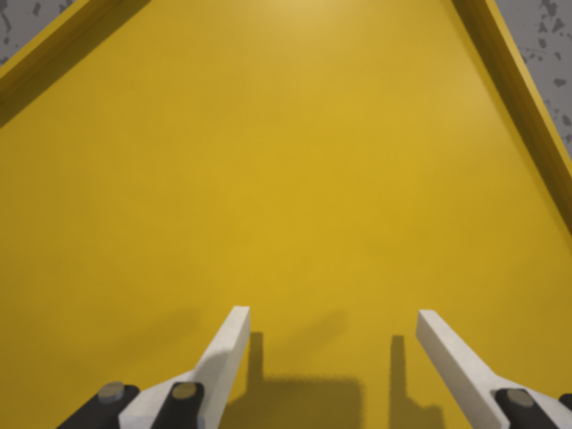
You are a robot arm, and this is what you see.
Query: How far ahead of the fingertips, along the approach axis, is the tray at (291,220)?
Options: 1.6 centimeters | 6.1 centimeters | 3.1 centimeters | 0.8 centimeters
Result: 3.1 centimeters
Query: Tool tip moves 5.1 centimeters along its heading. Still short of the spot at (345,12) afterwards?
Options: Yes | No
Result: No
Query: In the camera on the hand, the tray is how much up or down from the gripper center line?
Options: up: 3.1 centimeters | down: 3.1 centimeters
Result: up: 3.1 centimeters
Query: Aligning with the spot at (317,4). Lateral correction? Vertical correction?
Options: left: 0.6 centimeters and up: 11.3 centimeters | left: 0.6 centimeters and down: 11.3 centimeters
Result: left: 0.6 centimeters and up: 11.3 centimeters
Query: Which way should the end effector shift to line up with the tray, left or right?
Options: right | left
Result: left
Query: Please tell me if, in the camera image, the end effector must shift up or down to be aimed at the spot at (345,12).
Options: up | down
Result: up
